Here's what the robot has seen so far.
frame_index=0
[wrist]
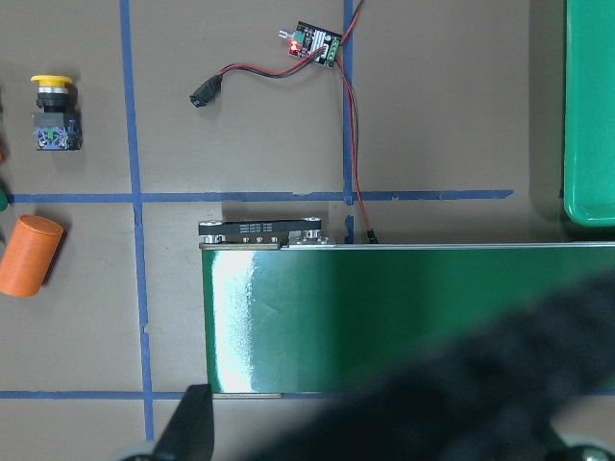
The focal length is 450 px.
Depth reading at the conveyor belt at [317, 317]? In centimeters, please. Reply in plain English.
About 44.8 centimetres.

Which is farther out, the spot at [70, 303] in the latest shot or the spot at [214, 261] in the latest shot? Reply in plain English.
The farther one is the spot at [70, 303] in the latest shot.

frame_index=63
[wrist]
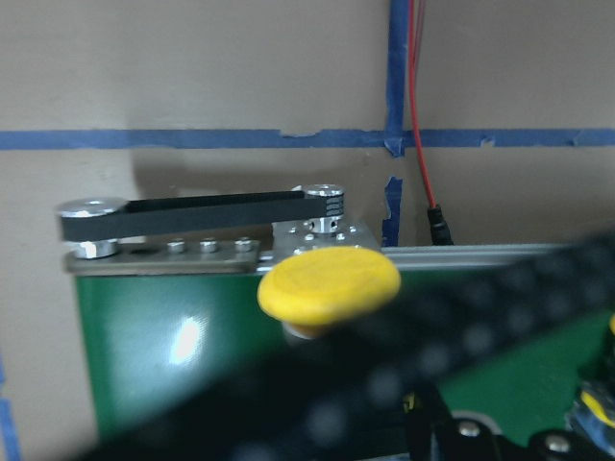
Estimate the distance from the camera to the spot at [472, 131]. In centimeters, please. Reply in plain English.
Somewhere near 24.6 centimetres.

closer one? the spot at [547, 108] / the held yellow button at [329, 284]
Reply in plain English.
The held yellow button at [329, 284] is nearer.

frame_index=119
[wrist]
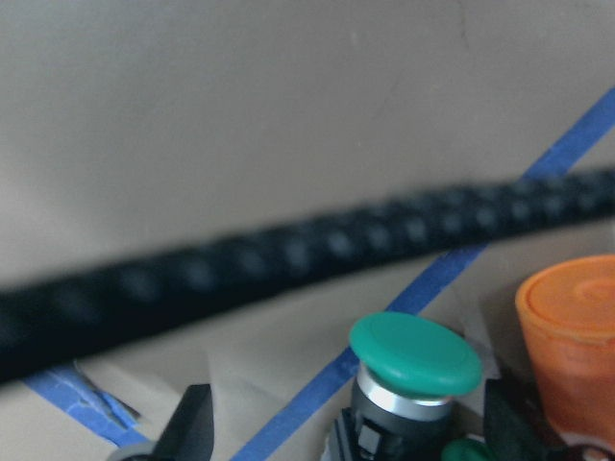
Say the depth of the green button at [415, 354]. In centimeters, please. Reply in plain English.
About 12.5 centimetres.

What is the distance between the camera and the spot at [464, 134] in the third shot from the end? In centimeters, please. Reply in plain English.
Depth: 49.1 centimetres.

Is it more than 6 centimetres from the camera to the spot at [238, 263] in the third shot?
Yes

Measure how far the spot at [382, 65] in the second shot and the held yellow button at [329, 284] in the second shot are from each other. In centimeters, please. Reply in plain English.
Best guess: 13.4 centimetres.

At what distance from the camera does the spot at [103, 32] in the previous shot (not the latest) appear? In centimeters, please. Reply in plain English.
It's roughly 22.1 centimetres from the lens.

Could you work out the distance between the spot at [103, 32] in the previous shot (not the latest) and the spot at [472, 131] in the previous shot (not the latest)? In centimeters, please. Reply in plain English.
I'd say 19.9 centimetres.

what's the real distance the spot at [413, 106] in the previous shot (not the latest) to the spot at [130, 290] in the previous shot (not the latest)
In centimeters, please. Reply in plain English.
Roughly 16.8 centimetres.

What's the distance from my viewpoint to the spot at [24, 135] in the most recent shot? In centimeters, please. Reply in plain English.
12.8 centimetres from the camera.

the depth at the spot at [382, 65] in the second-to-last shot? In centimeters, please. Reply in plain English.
I'd say 23.3 centimetres.

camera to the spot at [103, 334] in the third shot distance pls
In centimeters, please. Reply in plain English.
Depth: 14.4 centimetres.

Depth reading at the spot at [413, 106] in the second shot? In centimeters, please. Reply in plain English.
About 23.9 centimetres from the camera.

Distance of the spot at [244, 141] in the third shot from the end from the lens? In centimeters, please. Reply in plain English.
The camera is 49.4 centimetres from the spot at [244, 141] in the third shot from the end.

